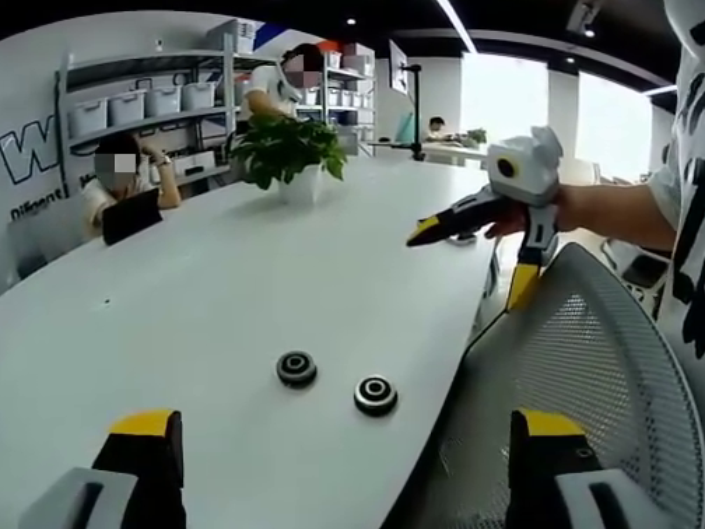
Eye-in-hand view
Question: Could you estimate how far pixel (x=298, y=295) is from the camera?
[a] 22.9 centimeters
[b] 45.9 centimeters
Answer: b

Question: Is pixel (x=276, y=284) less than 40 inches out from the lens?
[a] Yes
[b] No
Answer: a

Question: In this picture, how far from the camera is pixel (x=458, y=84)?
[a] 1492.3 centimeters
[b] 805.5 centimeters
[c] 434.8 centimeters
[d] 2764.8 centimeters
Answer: c

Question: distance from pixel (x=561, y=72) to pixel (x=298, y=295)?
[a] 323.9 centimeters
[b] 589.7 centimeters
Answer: b

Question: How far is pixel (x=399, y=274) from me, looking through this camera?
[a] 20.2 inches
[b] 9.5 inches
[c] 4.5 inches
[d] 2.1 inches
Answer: a

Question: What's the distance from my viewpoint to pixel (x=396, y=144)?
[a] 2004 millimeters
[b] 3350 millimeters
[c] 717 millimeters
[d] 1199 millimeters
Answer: a

